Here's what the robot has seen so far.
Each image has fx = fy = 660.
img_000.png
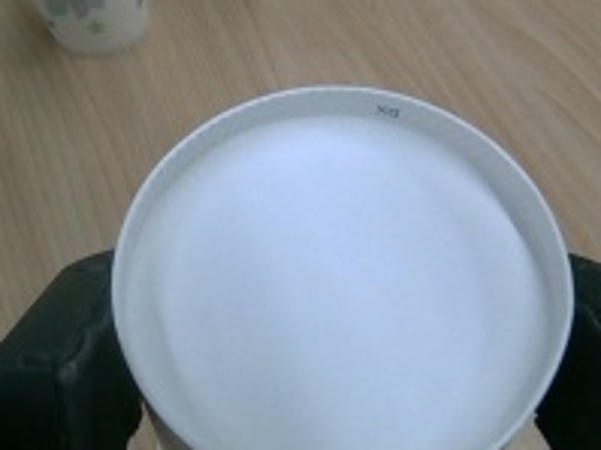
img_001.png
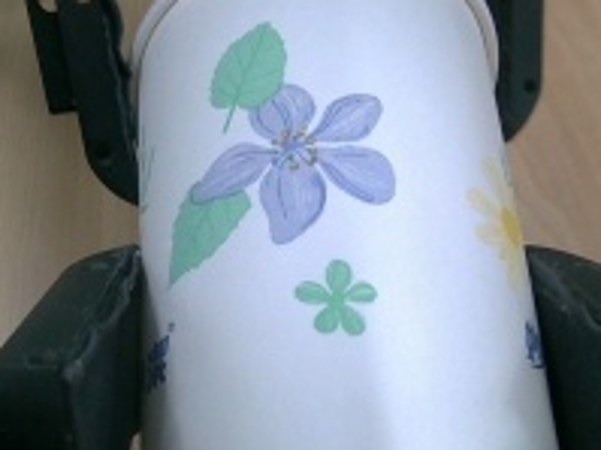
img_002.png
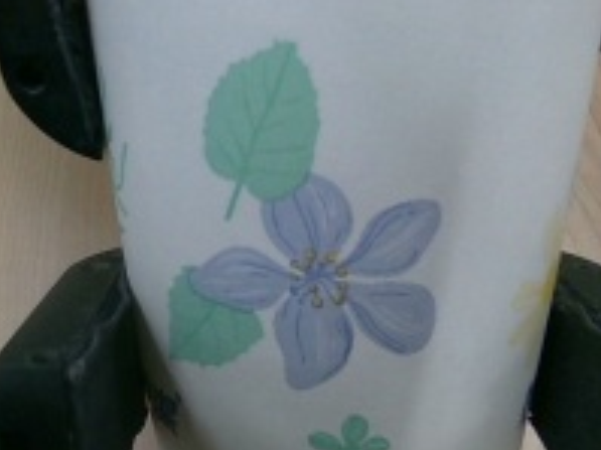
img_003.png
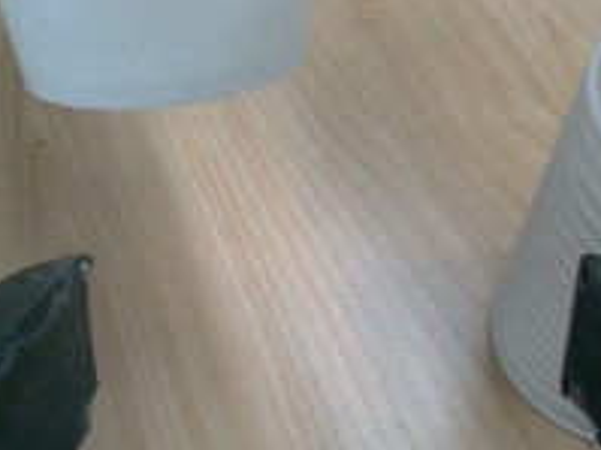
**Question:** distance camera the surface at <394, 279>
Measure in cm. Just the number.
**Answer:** 22.0

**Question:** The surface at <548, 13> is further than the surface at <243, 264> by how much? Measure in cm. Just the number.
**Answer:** 7.5

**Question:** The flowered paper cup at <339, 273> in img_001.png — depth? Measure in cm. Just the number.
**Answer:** 7.4

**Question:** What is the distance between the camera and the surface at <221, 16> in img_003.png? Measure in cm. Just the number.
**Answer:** 10.1

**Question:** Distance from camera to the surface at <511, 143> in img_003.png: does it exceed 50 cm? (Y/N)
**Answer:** N

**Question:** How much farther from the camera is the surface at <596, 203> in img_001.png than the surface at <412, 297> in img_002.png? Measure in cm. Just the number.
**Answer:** 19.7

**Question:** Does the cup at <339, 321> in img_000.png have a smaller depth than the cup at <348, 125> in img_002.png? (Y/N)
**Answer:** N

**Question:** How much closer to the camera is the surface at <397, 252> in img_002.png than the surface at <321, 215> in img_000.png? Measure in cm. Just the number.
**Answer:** 2.6

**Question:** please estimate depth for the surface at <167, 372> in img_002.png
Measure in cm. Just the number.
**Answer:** 7.5

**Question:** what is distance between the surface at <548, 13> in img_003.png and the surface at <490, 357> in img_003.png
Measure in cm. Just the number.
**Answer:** 17.6

